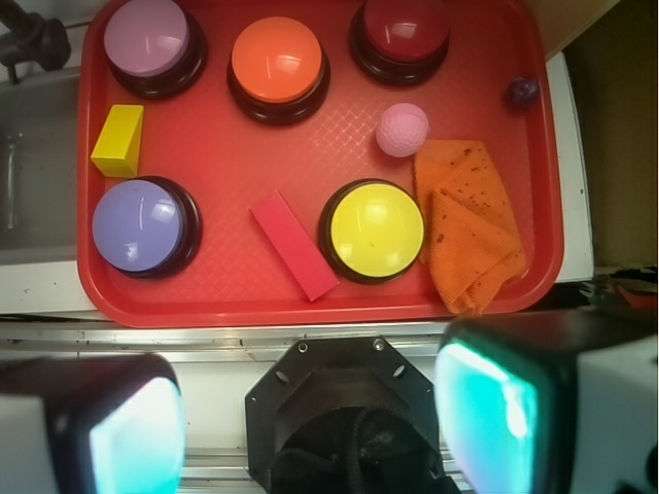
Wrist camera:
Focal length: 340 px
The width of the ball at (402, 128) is 4 centimetres.
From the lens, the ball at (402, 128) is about 25 centimetres away.
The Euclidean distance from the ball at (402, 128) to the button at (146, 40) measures 21 centimetres.
